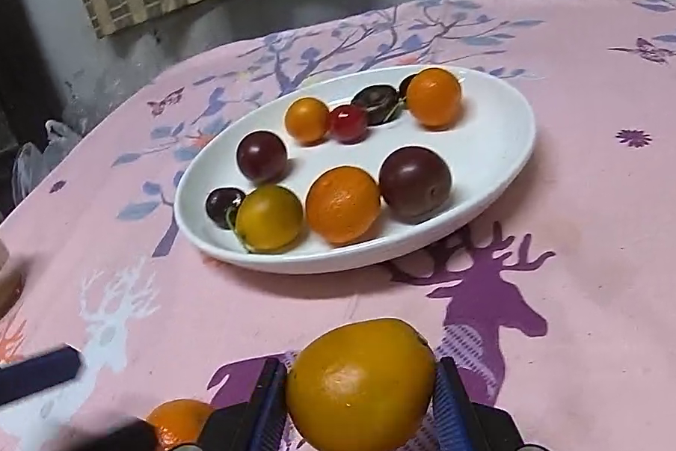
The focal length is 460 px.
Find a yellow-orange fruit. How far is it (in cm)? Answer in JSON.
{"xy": [363, 389], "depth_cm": 10.4}
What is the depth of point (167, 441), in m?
0.159
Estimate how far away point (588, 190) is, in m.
0.254
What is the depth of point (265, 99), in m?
0.490
